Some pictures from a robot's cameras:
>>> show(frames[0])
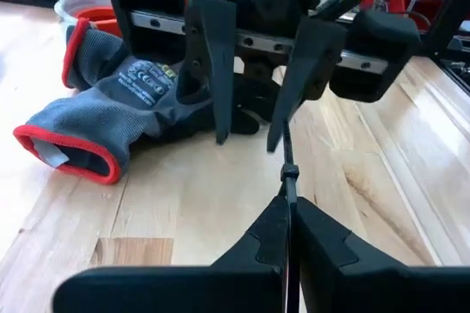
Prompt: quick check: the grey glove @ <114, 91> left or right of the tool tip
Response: Left

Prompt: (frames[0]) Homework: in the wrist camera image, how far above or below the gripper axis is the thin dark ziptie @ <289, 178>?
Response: Up: 0.4 inches

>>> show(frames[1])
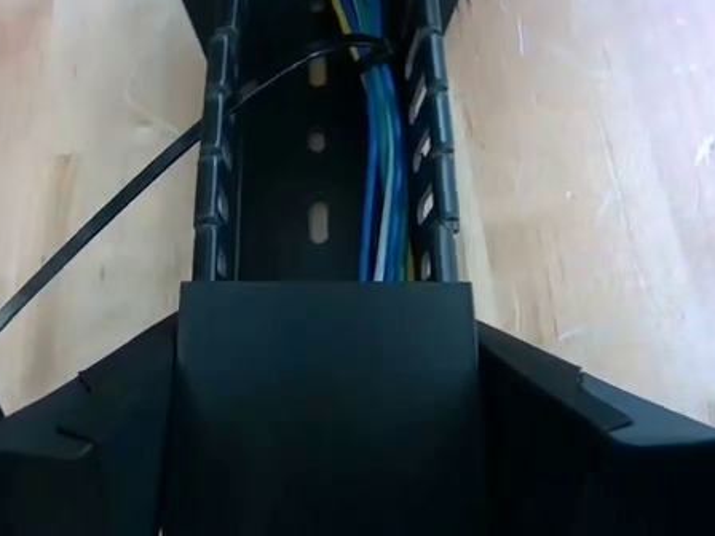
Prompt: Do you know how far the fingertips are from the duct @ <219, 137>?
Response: 1.9 inches

